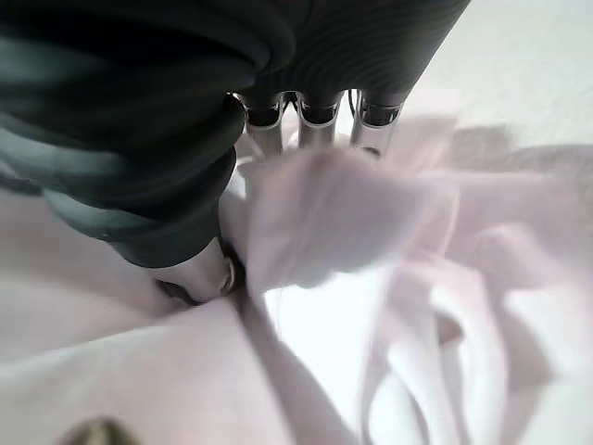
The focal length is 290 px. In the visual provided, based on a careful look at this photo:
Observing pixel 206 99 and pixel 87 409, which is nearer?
pixel 206 99

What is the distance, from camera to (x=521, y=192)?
0.107 metres

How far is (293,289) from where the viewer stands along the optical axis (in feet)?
0.255

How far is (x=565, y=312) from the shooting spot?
87 mm

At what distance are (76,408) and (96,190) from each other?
68 millimetres

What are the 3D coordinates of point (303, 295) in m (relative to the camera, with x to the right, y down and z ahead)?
(0.006, 0.016, 0.077)

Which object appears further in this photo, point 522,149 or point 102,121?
point 522,149

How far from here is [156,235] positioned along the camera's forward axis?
0.062m

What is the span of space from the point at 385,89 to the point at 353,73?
0.040ft

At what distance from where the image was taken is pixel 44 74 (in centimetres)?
3.6

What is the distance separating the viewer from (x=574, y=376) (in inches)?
3.19

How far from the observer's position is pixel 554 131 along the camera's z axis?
0.163 meters

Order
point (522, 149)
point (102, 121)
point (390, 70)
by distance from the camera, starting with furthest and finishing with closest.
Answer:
point (522, 149), point (390, 70), point (102, 121)

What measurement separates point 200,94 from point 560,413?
0.386 feet

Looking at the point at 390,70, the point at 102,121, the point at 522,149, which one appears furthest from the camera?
the point at 522,149

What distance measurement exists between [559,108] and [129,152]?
23.3 cm

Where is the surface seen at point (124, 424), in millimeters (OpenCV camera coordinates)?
(-42, 51, 79)

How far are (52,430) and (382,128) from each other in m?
0.126

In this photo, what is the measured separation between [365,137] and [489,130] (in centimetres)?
13.5

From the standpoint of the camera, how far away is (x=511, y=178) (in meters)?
0.110

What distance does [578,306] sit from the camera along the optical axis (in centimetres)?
8.7

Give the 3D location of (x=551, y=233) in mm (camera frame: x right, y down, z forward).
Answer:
(92, -1, 100)

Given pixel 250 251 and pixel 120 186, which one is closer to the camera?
pixel 120 186
